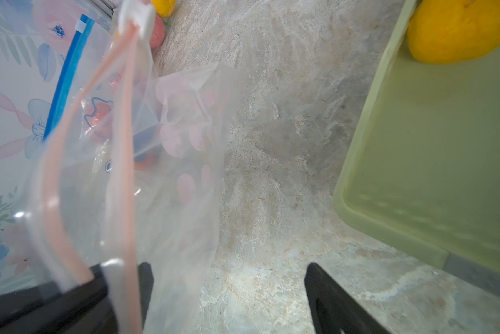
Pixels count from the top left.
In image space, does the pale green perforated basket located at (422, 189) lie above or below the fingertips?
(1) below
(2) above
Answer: 2
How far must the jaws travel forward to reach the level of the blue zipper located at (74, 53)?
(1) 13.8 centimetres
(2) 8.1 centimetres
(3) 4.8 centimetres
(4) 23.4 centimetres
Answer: 4
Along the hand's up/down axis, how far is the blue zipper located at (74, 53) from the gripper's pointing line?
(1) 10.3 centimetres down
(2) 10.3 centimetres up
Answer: 2
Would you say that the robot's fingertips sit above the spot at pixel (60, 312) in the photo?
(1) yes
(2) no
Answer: 1
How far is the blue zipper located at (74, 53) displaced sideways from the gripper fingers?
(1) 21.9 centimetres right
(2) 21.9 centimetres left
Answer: 2
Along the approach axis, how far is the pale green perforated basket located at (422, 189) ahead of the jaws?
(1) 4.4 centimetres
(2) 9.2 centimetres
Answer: 2
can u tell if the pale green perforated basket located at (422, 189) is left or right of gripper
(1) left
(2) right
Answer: 2
